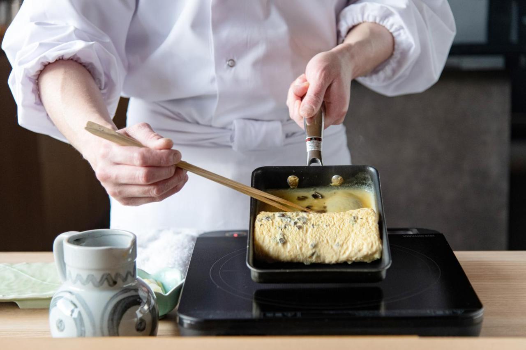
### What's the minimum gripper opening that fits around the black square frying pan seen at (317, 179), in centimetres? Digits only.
15.3

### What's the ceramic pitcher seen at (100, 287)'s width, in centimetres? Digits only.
11.3

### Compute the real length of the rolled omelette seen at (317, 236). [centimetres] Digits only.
13.6

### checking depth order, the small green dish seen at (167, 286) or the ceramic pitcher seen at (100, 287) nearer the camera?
ceramic pitcher

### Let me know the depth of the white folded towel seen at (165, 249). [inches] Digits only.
43.5

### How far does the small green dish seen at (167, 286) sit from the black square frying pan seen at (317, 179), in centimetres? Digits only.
22.2

